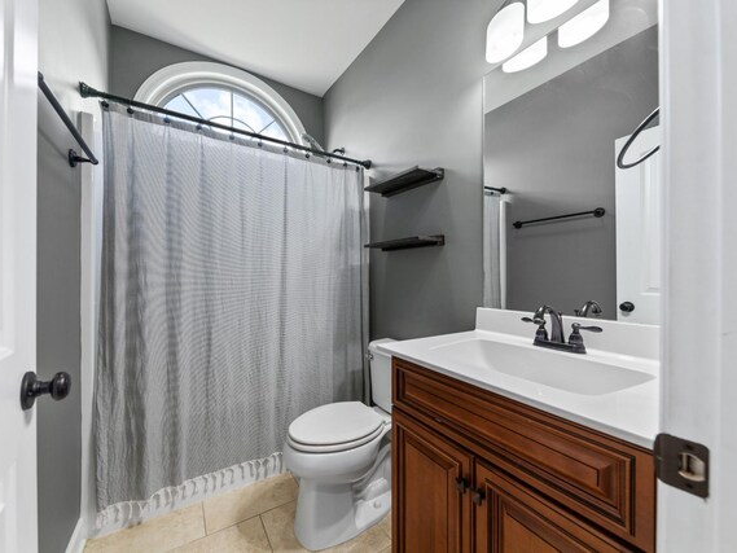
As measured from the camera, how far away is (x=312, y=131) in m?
2.69

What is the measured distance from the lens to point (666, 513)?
353 mm

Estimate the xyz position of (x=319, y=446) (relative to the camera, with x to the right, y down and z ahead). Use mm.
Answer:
(-206, 692, 1273)

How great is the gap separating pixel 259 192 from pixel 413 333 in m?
1.18

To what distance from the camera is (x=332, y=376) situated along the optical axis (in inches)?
77.1

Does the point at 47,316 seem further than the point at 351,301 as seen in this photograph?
No

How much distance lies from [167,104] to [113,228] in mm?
1358

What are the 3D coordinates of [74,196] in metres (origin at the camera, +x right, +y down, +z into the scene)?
(-1.13, -0.31, 1.16)

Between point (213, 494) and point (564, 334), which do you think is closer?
point (564, 334)

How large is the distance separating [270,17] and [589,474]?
2520 millimetres

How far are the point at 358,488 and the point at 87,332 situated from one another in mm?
1401

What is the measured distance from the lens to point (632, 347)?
99cm

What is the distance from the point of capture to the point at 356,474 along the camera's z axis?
4.35 ft

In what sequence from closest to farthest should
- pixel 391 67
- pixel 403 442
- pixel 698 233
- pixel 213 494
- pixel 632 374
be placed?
1. pixel 698 233
2. pixel 632 374
3. pixel 403 442
4. pixel 213 494
5. pixel 391 67

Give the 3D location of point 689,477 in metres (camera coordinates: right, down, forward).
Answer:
(0.32, 0.20, 0.33)

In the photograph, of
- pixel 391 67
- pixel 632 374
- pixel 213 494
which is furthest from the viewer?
pixel 391 67

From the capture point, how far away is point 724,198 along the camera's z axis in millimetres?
308

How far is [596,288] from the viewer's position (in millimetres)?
1084

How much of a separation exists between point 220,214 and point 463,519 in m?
1.60

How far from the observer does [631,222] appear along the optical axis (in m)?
1.02

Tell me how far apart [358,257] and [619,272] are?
135 cm

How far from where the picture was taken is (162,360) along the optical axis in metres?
1.43

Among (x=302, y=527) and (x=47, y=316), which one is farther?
(x=302, y=527)
